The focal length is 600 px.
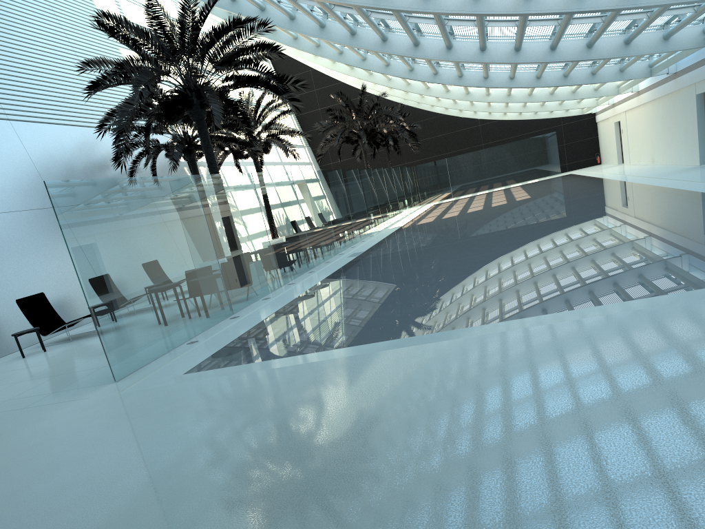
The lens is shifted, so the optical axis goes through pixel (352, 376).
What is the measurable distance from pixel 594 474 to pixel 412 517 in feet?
3.19

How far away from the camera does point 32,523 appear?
417 cm

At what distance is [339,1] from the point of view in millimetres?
12030

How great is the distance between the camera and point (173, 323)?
962 cm

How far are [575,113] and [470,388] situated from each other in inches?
1570

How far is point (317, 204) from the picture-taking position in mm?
18017

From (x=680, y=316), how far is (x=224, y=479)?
163 inches

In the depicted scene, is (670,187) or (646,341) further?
(670,187)

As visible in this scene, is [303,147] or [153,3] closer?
[153,3]

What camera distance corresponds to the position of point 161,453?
4950mm

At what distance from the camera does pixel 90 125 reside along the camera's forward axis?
1979cm

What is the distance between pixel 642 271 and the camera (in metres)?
7.51

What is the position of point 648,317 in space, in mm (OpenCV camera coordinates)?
(2703, -540, 5487)

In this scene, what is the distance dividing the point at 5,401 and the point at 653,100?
87.7ft

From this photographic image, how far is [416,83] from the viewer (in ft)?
94.3

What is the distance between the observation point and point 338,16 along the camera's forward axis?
51.4ft

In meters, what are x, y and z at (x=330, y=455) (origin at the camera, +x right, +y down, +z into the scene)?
(-0.15, 0.55, 4.13)

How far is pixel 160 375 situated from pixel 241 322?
2877mm

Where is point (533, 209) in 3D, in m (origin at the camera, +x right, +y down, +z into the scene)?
(5.80, -5.34, 19.28)

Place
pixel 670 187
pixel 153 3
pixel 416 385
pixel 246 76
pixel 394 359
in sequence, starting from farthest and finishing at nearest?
pixel 670 187 → pixel 246 76 → pixel 153 3 → pixel 394 359 → pixel 416 385

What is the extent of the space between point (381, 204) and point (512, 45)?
37.0ft

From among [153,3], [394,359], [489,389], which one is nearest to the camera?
[489,389]
